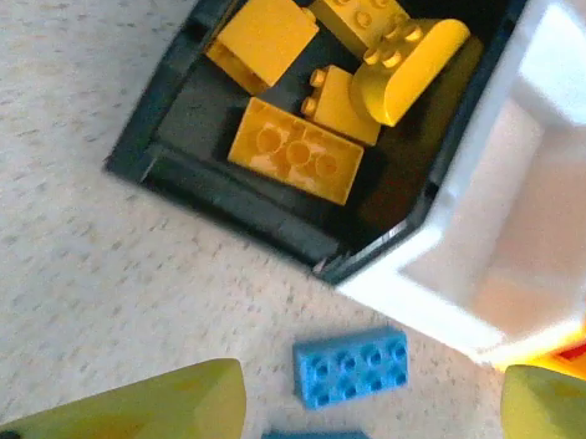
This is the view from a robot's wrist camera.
From the camera's view, does the black bin at 167,156 sit to the right or to the left of the white bin at 565,75?
Left.
Which way must the black bin at 167,156 move to reach the yellow bricks, left or right?
Right.
Does a forward move of 31 cm take the gripper's fingertips past the yellow bricks?
Yep.
The black bin at 167,156 is the target. Does the white bin at 565,75 need to go farther from the camera or closer to it to reach it? Answer with one word.
Closer.
